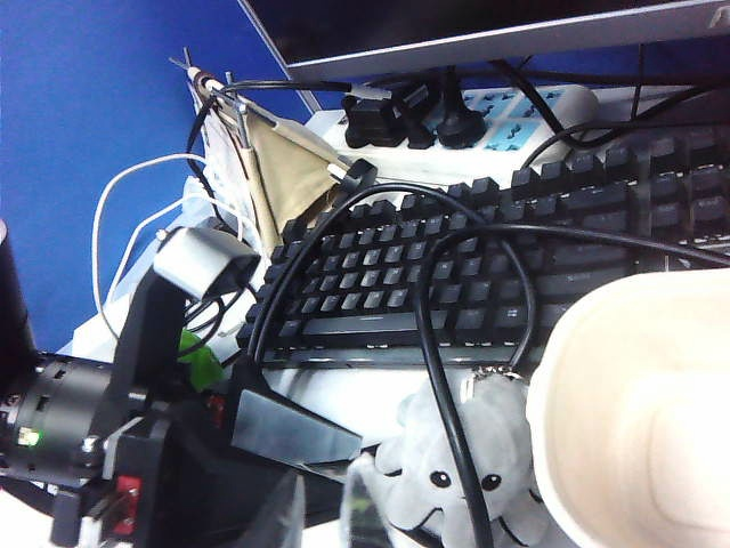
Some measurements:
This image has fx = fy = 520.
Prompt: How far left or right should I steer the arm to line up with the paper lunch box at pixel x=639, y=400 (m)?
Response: 0.123 to the right

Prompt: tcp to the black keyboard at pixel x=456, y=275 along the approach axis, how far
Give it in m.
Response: 0.214

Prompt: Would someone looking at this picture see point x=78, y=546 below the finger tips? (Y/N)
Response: Y

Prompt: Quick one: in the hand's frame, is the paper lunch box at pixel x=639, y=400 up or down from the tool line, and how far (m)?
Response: 0.084 down

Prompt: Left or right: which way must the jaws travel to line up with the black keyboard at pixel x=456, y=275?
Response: right

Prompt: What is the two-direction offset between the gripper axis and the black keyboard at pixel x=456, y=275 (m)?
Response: 0.058 to the right, then 0.090 down

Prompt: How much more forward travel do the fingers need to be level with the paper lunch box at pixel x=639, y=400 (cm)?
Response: 10.4

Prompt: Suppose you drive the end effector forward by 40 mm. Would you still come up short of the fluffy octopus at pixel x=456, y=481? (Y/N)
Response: Y

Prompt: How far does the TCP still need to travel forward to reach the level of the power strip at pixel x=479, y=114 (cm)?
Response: 36.6

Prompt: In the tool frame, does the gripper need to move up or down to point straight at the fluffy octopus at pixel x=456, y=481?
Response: down

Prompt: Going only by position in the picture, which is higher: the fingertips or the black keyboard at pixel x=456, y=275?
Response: the black keyboard at pixel x=456, y=275

